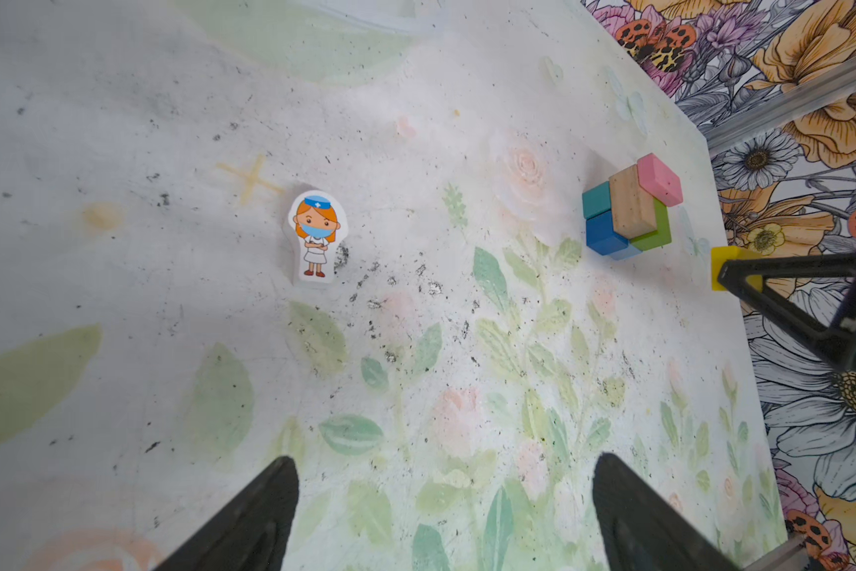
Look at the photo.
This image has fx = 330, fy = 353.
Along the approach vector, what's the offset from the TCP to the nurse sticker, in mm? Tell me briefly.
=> The nurse sticker: 120 millimetres.
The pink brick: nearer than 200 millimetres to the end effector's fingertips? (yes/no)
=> no
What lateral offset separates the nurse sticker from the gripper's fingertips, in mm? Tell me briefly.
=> Maybe 70 millimetres left.
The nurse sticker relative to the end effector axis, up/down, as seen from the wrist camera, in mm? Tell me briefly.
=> That's 35 millimetres up, gripper frame.
